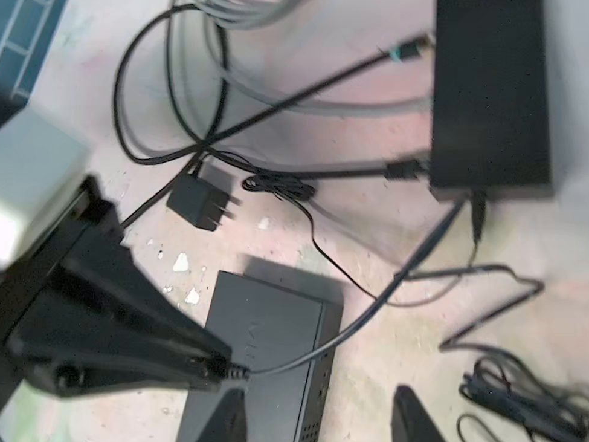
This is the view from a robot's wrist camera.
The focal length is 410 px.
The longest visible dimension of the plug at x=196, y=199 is 5.4 centimetres.
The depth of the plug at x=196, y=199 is 36.1 centimetres.
